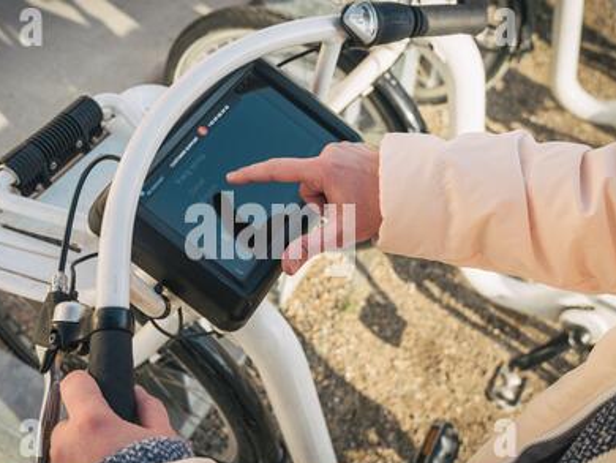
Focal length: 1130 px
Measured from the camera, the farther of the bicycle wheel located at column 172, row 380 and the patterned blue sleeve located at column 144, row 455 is the bicycle wheel.
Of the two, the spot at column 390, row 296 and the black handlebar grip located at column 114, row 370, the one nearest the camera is the black handlebar grip located at column 114, row 370.
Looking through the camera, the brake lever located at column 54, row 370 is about 0.9 metres away.
